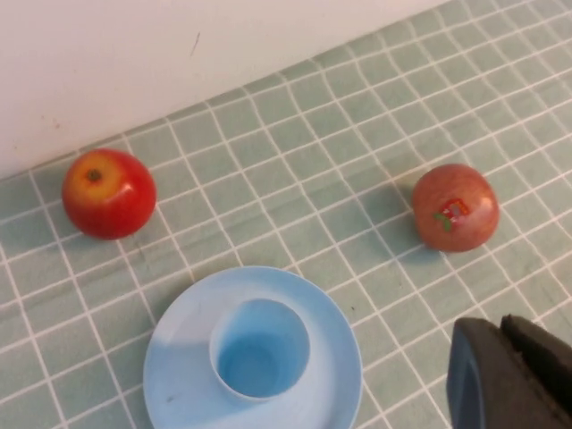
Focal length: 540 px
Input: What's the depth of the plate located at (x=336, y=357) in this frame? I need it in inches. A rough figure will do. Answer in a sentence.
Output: The plate located at (x=336, y=357) has a depth from the camera of 20 in.
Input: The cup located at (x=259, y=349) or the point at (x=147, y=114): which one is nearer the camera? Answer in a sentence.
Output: Looking at the cup located at (x=259, y=349) and the point at (x=147, y=114), the camera sits closer to the cup located at (x=259, y=349).
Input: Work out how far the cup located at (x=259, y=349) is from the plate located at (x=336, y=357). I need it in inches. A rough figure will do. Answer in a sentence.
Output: The direct distance between the cup located at (x=259, y=349) and the plate located at (x=336, y=357) works out to 3 in.
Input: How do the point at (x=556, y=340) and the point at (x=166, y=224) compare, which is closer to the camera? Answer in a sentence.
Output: Of the point at (x=166, y=224) and the point at (x=556, y=340), the one nearer the lens is the point at (x=556, y=340).
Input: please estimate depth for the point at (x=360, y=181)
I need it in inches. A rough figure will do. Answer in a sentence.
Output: In camera coordinates, the point at (x=360, y=181) has a depth of 24 in.
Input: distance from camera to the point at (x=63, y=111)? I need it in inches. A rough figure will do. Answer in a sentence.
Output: Measured from the camera, the point at (x=63, y=111) is 21 in away.
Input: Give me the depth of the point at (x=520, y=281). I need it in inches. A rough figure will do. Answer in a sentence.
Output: The picture puts the point at (x=520, y=281) at a depth of 23 in.
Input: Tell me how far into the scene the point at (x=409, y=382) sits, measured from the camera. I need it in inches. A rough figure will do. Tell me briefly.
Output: The point at (x=409, y=382) is at a depth of 20 in.
